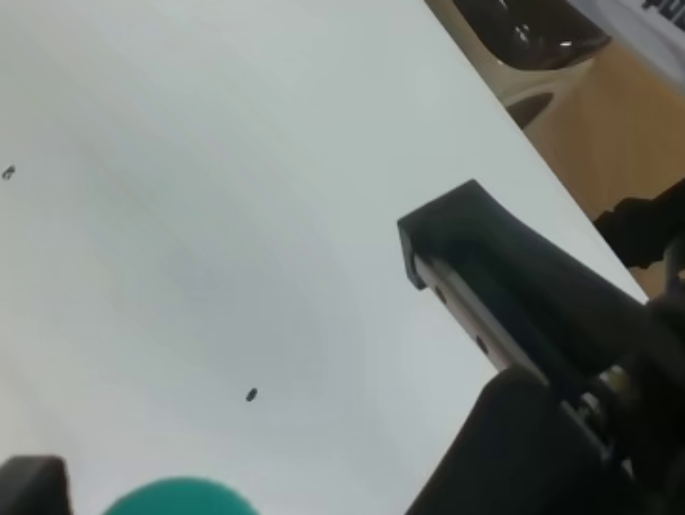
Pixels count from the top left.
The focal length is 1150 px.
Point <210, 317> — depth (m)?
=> 0.461 metres
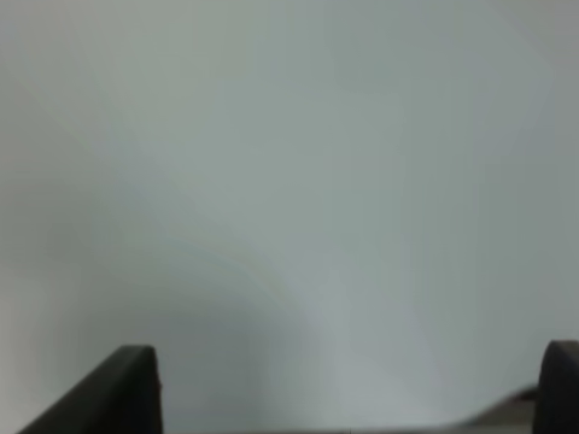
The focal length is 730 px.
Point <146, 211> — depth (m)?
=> 0.332 metres
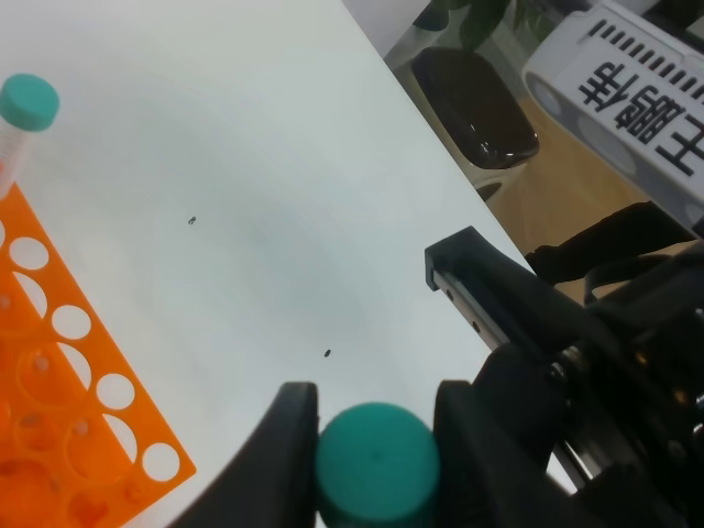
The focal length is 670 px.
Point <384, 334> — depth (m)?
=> 0.493 metres
